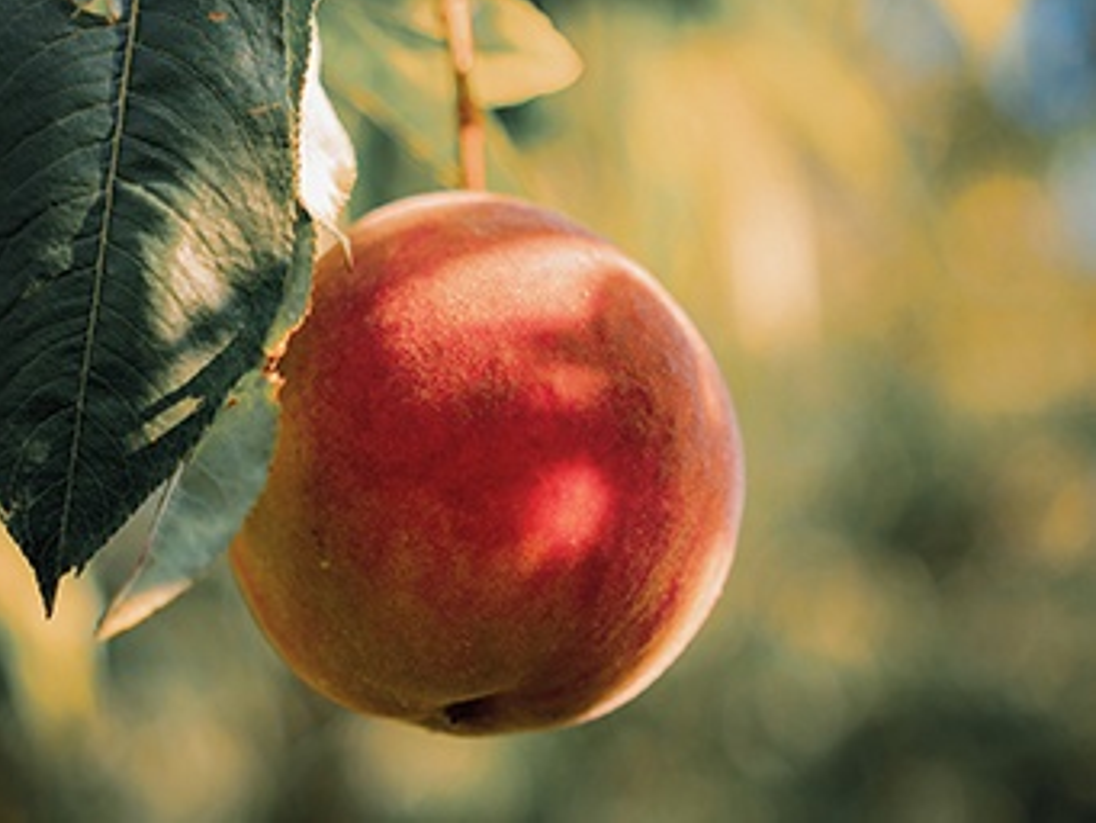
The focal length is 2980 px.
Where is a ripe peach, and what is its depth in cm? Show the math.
Position in the image: (490, 477)
Opposite edges: (464, 728), (515, 200)
Size in pixels = sqrt((515 - 464)^2 + (728 - 200)^2) = 530 px
Physical size ≈ 7.2 cm
Depth = focal length * physical size / size in pixels = 2980 * 7.2 / 530 = 40.5 cm
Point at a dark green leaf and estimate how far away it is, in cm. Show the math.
Position in the image: (204, 506)
Opposite edges: (107, 638), (271, 380)
Size in pixels = sqrt((271 - 107)^2 + (638 - 380)^2) = 306 px
Physical size ≈ 3.8 cm
Depth = focal length * physical size / size in pixels = 2980 * 3.8 / 306 = 37.0 cm
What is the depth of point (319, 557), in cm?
40.0
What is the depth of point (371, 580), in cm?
39.8
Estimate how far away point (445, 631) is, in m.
0.400
